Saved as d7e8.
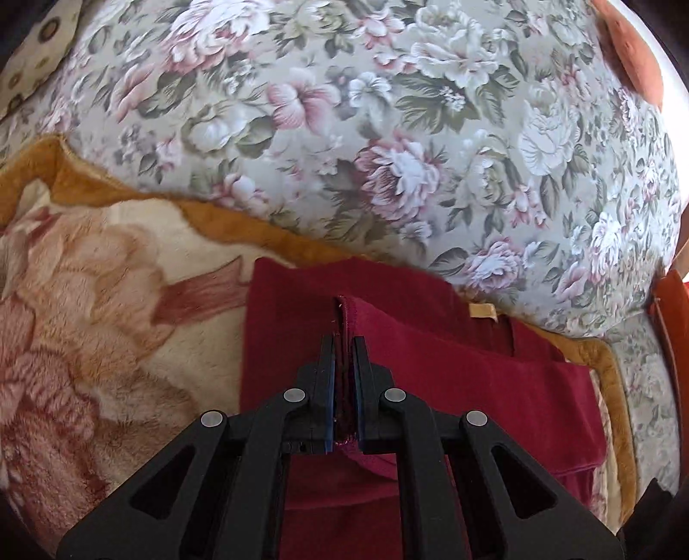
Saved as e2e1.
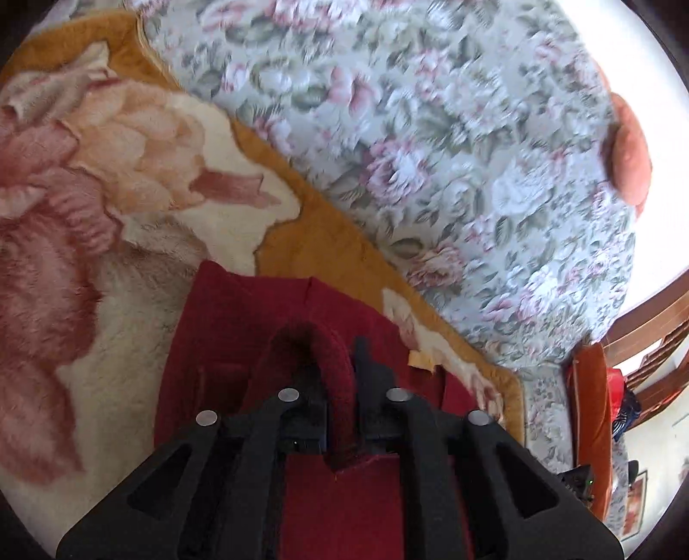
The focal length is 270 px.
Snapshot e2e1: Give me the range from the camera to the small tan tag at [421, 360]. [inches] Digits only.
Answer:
10.8
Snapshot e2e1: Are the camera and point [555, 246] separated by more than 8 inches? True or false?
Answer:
true
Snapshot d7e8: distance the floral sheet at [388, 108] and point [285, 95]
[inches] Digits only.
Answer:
3.6
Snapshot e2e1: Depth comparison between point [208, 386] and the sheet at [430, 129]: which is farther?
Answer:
sheet at [430, 129]
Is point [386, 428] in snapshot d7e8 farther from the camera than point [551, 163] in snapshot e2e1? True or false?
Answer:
false
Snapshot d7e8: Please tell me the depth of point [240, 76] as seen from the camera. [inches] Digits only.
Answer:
6.8
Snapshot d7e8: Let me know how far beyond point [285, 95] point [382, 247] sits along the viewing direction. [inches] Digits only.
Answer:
2.7
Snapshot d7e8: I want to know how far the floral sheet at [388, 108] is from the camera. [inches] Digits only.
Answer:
7.7
